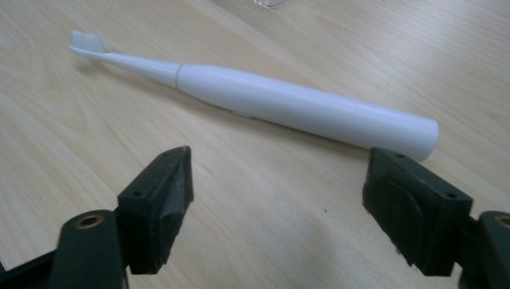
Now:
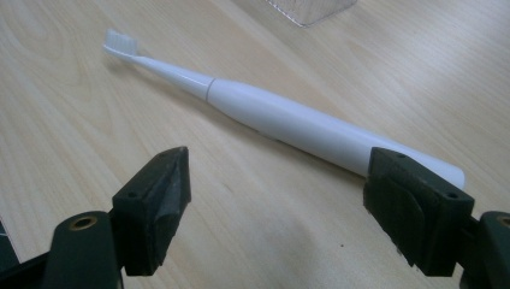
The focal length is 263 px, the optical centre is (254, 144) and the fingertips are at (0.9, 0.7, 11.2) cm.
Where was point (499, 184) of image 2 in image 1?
[478, 134]
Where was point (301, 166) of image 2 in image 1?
[278, 140]
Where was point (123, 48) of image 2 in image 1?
[89, 47]
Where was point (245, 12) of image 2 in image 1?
[211, 1]
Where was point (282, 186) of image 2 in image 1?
[260, 160]
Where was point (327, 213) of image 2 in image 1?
[309, 182]
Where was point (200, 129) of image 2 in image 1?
[174, 116]
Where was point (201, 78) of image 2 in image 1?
[169, 66]
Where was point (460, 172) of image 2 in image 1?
[433, 124]
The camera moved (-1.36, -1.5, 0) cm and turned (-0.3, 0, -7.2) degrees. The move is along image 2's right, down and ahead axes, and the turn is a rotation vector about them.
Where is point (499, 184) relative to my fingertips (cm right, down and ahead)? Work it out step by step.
Match in image 1: (478, 134)
Lens distortion: small
With the camera's turn undone = (478, 134) rotated by (0.3, 0, 7.2) degrees = (478, 161)
Shift in y = 161 - 184 = -23 px
Pixels from centre = 161 - 144 = 17 px
Depth = (focal length * move down - pixels from centre * move ahead) / shift = (263 * (-1.5) - 17 * 0) / (-23) = (-394.5 - 0) / (-23) = -394.5 / (-23) = 17.2 cm
Right of the camera ~ 16.2 cm
Down from the camera ~ 2.7 cm
From the fingertips = (right, down, depth) - fingertips = (16.2, 2.7, 17.2) - (0.9, 0.7, 11.2) = (15.3, 2.0, 6.0) cm
Between the fingers? no
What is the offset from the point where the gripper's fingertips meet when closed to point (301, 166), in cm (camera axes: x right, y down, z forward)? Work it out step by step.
Match in image 1: (278, 140)
Lens distortion: small
With the camera's turn undone = (278, 140) rotated by (0.3, 0, 7.2) degrees = (278, 142)
Shift in y = 142 - 166 = -24 px
Pixels from centre = 142 - 144 = -2 px
Depth = (focal length * move down - pixels from centre * move ahead) / shift = (263 * (-1.5) - (-2) * 0) / (-24) = (-394.5 - 0) / (-24) = -394.5 / (-24) = 16.4 cm
Right of the camera = (x - centre x) * depth / focal length = (301 - 254) * 16.4 / 263 = 2.9 cm
Down from the camera = (y - centre y) * depth / focal length = (166 - 144) * 16.4 / 263 = 1.4 cm
From the fingertips = (right, down, depth) - fingertips = (2.9, 1.4, 16.4) - (0.9, 0.7, 11.2) = (2.0, 0.7, 5.2) cm
Between the fingers? no
